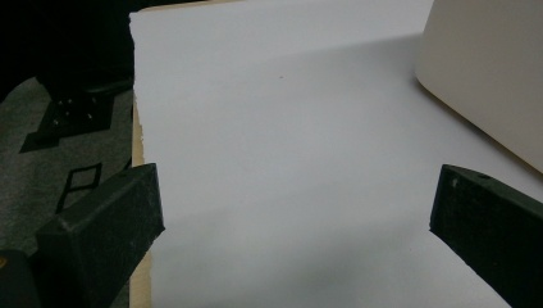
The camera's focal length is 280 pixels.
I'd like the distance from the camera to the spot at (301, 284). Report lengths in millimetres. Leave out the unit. 131
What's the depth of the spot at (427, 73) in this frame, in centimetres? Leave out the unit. 22.0
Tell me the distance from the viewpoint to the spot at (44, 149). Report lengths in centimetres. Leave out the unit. 123.6
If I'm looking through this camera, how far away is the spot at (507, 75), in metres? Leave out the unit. 0.167
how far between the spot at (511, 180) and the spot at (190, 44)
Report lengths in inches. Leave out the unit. 11.7
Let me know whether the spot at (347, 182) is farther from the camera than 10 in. No.
